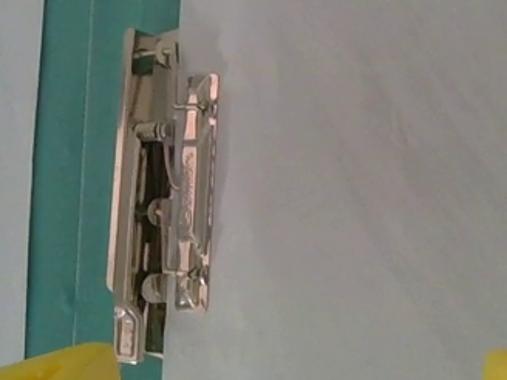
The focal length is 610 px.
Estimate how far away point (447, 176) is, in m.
0.16
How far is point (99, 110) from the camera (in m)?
0.20
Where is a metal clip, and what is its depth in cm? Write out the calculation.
Location: (166, 192)
Endpoints: (154, 354), (171, 31)
Size in pixels = sqrt((171 - 154)**2 + (354 - 31)**2) = 323 px
Real size ~ 9.9 cm
Distance = focal length * real size / size in pixels = 610 * 9.9 / 323 = 18.7 cm
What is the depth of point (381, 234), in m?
0.16
